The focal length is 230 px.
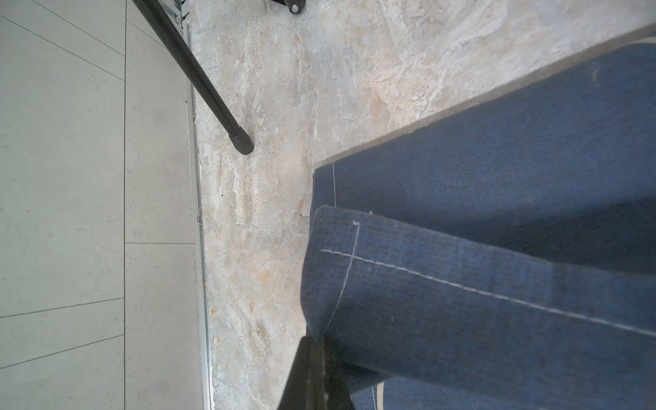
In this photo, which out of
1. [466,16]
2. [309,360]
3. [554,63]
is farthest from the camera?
[466,16]

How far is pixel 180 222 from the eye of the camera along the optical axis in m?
0.338

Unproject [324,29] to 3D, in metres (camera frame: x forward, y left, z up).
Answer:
(0.217, -0.003, 0.160)

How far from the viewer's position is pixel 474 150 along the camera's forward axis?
13.6 cm

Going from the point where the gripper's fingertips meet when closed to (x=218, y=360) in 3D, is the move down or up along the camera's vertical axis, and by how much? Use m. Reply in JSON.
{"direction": "down", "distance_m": 0.095}

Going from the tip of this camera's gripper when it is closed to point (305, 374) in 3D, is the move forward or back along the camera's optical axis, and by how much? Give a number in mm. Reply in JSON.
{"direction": "back", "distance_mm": 25}

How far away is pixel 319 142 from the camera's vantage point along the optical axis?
0.680ft

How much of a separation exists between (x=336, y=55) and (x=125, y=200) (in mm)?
297

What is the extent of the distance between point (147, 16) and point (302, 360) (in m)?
0.205

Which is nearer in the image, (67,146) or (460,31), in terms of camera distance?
(460,31)

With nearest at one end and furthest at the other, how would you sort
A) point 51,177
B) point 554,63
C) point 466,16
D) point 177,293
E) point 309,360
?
1. point 309,360
2. point 554,63
3. point 466,16
4. point 51,177
5. point 177,293

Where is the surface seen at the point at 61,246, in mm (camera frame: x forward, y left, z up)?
(232, 264, -34)

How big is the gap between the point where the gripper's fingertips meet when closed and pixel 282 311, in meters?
0.122

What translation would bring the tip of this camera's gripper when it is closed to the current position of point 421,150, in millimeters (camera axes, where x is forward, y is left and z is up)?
(55, -65, 87)

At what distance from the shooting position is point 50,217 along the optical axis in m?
0.230

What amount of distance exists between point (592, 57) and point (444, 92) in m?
0.074

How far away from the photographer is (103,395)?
0.773 feet

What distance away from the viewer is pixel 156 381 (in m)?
0.275

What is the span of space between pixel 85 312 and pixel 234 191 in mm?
191

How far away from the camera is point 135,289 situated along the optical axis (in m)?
0.277

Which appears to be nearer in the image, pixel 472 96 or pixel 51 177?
pixel 472 96

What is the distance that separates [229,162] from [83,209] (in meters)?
0.166

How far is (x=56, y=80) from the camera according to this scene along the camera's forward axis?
25.5cm

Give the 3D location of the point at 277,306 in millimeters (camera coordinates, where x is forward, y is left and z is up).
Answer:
(209, 40, -83)

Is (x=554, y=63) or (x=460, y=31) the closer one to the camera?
(x=554, y=63)

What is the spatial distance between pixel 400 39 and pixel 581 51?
0.109 m

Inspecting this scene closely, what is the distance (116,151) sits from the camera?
0.950ft
